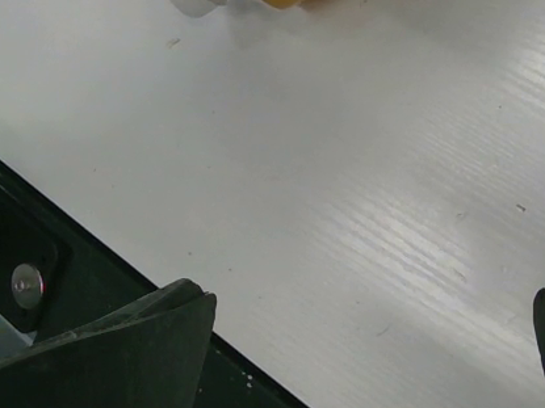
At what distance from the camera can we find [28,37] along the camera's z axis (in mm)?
411

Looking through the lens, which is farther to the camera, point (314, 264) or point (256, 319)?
point (256, 319)

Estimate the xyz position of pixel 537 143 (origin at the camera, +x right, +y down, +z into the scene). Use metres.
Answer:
(0.114, -0.026, 0.229)

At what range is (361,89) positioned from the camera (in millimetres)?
276

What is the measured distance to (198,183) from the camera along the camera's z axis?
13.07 inches

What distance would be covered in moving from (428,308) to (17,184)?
0.968 feet

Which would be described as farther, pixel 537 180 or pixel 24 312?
pixel 24 312

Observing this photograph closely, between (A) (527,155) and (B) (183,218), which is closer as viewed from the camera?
(A) (527,155)

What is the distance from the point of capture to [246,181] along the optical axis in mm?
314

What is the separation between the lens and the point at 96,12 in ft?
1.234

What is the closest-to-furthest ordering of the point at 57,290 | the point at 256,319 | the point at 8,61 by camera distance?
the point at 256,319 → the point at 57,290 → the point at 8,61

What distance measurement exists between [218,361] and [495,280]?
0.164 metres

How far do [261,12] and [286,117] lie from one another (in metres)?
0.058

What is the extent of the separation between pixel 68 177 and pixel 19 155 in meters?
0.051

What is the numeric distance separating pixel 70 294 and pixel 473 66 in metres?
0.287

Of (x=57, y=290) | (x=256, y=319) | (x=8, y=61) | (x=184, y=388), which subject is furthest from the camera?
(x=8, y=61)

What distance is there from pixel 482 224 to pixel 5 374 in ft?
0.661

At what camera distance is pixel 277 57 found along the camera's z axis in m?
0.303

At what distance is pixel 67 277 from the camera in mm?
391

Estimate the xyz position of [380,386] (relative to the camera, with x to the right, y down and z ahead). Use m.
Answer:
(0.053, 0.090, 0.270)

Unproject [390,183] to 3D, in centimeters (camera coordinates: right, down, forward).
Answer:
(5.7, -1.0, 26.7)

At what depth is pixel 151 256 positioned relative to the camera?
0.353 meters

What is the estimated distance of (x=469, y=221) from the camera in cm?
24.6
